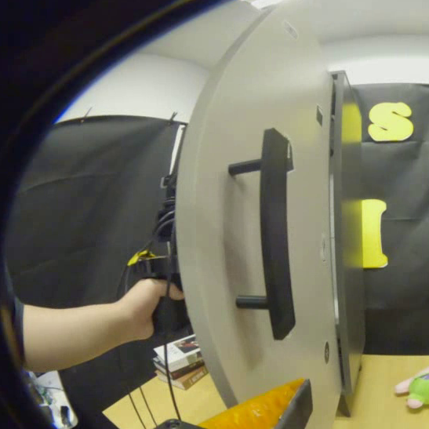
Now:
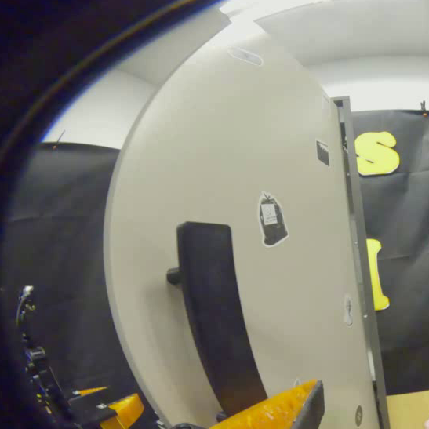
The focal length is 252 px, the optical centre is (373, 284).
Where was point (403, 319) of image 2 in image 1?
[397, 280]
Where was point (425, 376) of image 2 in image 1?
[410, 340]
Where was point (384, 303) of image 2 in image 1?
[382, 262]
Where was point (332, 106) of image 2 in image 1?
[330, 78]
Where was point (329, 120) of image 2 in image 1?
[326, 91]
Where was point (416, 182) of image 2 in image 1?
[428, 150]
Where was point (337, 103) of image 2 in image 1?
[333, 76]
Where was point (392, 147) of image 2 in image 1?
[407, 116]
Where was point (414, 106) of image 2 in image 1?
out of view
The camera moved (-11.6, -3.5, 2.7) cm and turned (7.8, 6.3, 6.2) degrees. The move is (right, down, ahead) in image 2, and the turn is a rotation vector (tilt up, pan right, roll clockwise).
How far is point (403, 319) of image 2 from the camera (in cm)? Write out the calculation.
In image 1: (397, 280)
Lens distortion: too large to triangulate
Depth ~ 99.1 cm
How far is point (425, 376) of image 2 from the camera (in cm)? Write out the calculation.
In image 1: (410, 340)
Lens distortion: too large to triangulate
Depth ~ 99.3 cm
